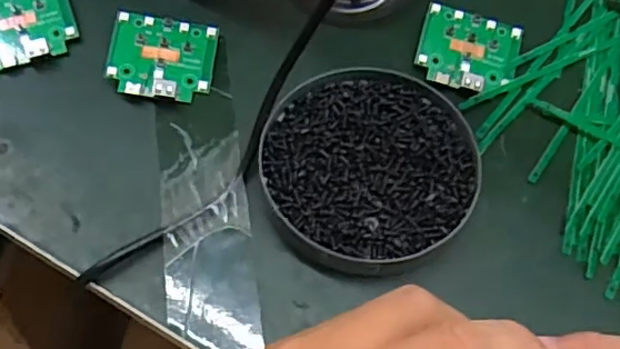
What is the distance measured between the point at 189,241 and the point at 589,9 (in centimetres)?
29.4

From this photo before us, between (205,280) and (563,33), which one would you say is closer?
(205,280)

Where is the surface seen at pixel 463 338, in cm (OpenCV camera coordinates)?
(4.7, 5.0, 19.7)

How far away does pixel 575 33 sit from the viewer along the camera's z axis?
1.316ft

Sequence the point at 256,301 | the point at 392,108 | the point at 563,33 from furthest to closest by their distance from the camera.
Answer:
the point at 563,33 > the point at 392,108 > the point at 256,301

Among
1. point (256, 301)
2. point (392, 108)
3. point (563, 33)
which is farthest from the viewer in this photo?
point (563, 33)

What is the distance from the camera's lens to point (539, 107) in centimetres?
36.9

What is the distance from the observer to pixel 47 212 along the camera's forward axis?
0.33m

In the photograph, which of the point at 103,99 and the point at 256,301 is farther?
the point at 103,99

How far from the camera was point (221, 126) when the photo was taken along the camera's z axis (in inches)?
14.13

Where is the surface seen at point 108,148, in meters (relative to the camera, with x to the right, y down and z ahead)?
(-0.112, -0.014, 0.353)

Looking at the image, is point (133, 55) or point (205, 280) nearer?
point (205, 280)

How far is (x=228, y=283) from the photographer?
318mm

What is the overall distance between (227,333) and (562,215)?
0.19m

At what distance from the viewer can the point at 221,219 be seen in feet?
1.08

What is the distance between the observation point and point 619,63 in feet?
1.29

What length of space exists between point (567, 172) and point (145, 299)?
234mm

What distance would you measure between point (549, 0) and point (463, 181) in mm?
164

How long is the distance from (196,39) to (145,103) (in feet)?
0.16

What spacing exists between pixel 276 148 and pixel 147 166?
7.3 cm

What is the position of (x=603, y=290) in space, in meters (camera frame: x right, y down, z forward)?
(0.149, 0.059, 0.323)

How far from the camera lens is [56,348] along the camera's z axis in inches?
22.71

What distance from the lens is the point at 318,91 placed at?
1.172ft
